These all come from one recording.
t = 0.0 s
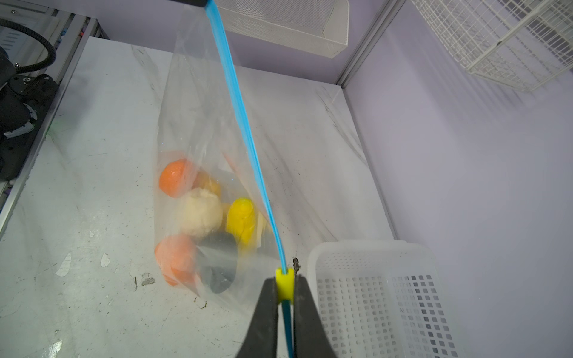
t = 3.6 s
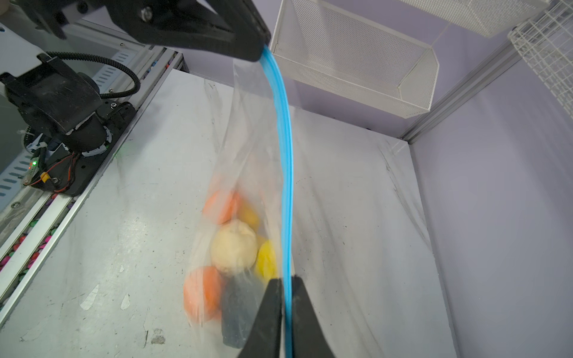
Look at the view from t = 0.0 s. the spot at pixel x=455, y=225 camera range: 0.401 metres.
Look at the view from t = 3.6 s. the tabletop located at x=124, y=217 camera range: 0.343 metres.
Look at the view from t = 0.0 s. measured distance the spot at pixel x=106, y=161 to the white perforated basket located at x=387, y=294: 0.603 metres.
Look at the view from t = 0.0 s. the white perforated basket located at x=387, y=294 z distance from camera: 0.421 metres.
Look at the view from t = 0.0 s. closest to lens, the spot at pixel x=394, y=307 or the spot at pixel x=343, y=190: The spot at pixel x=394, y=307.
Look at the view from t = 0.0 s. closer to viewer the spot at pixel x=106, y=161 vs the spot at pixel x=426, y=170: The spot at pixel x=106, y=161.
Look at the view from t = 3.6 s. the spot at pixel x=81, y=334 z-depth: 0.269 metres.
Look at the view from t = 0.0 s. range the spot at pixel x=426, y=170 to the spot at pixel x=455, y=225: 0.120 metres.
